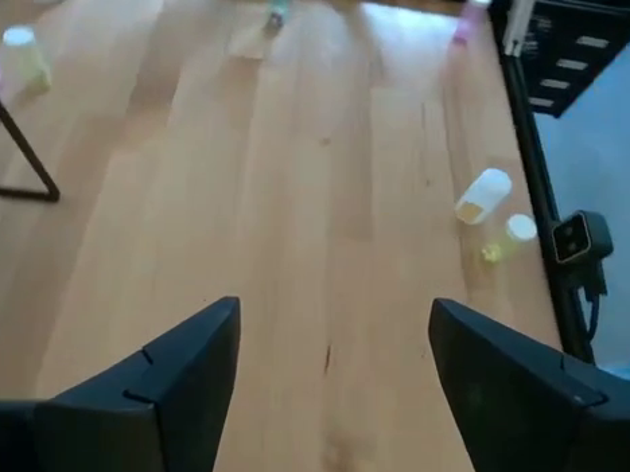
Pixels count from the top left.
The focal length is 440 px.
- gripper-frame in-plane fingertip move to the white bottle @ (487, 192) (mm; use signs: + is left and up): (-177, -41)
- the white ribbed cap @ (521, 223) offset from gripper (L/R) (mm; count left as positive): -200
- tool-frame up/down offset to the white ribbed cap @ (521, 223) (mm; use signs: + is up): -64
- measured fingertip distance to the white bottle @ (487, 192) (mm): 371
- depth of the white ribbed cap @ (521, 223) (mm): 406
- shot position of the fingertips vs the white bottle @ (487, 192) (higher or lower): lower
